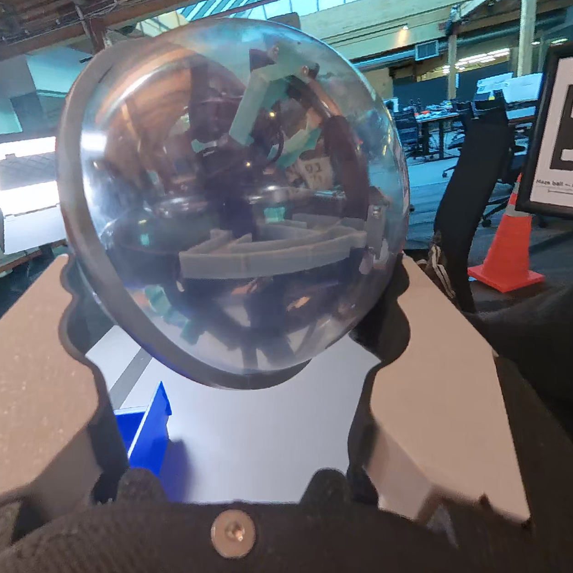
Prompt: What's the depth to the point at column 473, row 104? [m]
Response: 4.130m.

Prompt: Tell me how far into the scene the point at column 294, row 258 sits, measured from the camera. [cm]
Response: 10.7cm.

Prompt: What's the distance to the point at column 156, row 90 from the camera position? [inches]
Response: 4.2in.

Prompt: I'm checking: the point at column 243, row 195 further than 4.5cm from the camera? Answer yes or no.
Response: Yes.

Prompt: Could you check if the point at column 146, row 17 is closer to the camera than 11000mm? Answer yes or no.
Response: Yes.

